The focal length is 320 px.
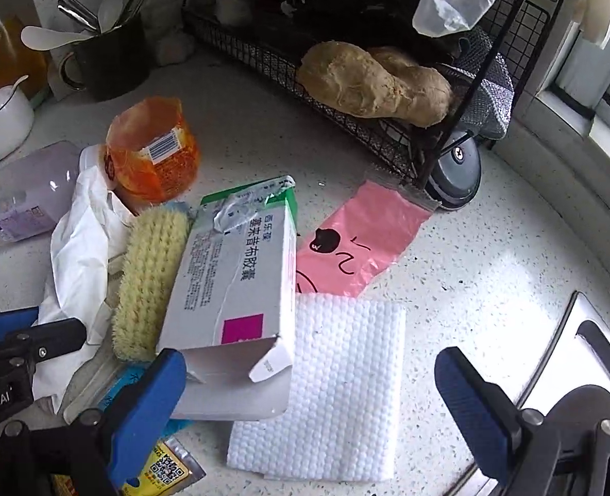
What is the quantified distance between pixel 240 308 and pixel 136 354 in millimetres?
62

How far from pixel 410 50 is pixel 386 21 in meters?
0.025

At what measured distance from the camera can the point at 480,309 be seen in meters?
0.178

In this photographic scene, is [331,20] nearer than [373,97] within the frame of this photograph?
No

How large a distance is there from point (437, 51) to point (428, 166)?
81mm

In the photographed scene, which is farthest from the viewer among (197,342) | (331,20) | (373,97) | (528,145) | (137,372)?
(528,145)

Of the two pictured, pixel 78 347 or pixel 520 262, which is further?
pixel 520 262

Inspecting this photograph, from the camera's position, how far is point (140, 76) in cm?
29.1

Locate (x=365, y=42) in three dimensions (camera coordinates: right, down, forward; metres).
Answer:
(0.040, -0.140, 0.178)

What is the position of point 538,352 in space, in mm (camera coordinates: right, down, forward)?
(159, 69, 162)

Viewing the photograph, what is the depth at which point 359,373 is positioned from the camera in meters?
0.141

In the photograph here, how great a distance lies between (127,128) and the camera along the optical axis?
17.5 centimetres

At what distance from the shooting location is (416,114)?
0.542ft

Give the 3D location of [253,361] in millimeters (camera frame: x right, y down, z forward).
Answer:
(-19, 41, 107)

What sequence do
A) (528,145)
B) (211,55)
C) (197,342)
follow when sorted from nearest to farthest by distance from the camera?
(197,342)
(528,145)
(211,55)

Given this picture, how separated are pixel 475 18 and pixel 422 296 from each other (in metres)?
0.154

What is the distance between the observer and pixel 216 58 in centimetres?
32.4

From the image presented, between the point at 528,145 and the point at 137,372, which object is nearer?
the point at 137,372

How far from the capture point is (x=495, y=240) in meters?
0.207

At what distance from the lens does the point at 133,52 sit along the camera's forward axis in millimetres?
261

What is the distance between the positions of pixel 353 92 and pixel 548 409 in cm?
24.0

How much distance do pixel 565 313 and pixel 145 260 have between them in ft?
0.941

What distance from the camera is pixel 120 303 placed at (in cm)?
13.3
